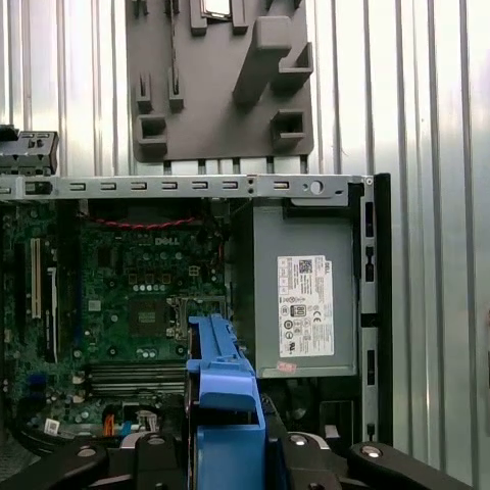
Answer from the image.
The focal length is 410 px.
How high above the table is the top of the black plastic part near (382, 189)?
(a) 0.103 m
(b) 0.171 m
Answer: (b)
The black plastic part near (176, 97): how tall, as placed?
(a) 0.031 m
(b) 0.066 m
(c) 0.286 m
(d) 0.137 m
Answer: (a)
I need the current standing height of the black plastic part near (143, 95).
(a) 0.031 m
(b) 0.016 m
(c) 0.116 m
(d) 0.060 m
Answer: (a)
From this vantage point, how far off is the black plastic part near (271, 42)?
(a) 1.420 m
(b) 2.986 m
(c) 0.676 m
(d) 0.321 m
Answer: (d)
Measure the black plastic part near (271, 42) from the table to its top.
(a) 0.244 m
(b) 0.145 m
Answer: (b)
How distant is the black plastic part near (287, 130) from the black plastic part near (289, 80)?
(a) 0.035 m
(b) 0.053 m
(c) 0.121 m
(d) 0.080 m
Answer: (b)
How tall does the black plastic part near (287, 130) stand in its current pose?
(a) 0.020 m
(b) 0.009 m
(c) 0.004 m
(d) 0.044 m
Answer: (d)
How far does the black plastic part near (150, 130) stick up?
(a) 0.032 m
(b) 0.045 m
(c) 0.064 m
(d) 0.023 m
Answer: (b)
